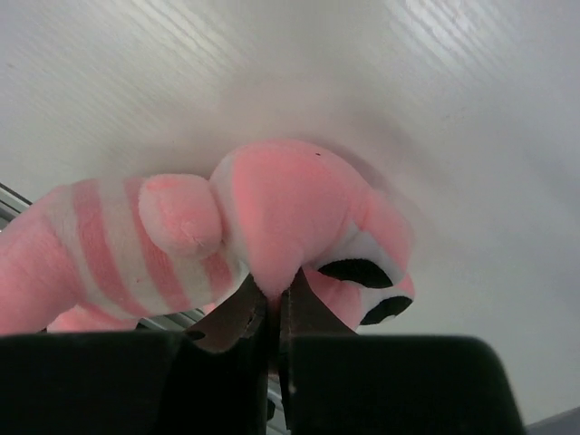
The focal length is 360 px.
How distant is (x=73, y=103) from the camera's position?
0.18 meters

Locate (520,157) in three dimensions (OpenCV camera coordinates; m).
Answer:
(0.107, -0.030, 0.166)

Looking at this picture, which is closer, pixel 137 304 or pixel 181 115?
pixel 137 304

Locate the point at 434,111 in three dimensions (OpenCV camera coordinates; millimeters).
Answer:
(65, -49, 161)

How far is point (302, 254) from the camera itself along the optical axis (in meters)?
0.12

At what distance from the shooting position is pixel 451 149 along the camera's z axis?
0.17 metres

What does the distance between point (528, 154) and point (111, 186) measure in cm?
18.4

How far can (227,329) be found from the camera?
7.8cm

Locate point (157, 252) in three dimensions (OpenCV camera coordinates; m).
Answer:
(-0.050, 0.012, 0.132)

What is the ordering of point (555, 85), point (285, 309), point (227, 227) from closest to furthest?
point (285, 309)
point (227, 227)
point (555, 85)

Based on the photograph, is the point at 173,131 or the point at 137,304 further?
the point at 173,131

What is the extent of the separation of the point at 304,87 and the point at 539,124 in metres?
0.11

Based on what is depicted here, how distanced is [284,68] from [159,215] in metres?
0.09

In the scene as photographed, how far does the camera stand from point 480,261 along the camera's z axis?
20.1 centimetres

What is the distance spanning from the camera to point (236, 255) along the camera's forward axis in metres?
0.13

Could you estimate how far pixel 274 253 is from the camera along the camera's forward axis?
4.40 inches

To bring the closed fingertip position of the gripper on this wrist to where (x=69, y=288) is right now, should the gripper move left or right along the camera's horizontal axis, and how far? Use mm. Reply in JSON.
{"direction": "left", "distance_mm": 76}

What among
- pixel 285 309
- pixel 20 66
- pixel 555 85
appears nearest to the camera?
pixel 285 309

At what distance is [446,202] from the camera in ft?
0.60

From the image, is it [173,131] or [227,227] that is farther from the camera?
[173,131]

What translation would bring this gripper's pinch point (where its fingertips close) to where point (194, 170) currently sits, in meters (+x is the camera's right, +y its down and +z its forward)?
(-0.048, -0.046, 0.047)

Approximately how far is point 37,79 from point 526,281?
11.27 inches

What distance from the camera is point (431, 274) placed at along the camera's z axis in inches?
8.28

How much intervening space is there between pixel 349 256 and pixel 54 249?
108 mm

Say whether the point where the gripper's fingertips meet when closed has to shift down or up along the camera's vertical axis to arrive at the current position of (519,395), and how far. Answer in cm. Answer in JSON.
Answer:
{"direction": "down", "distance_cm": 10.9}

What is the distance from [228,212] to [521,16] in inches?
5.32

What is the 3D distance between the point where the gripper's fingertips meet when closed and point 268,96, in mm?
80
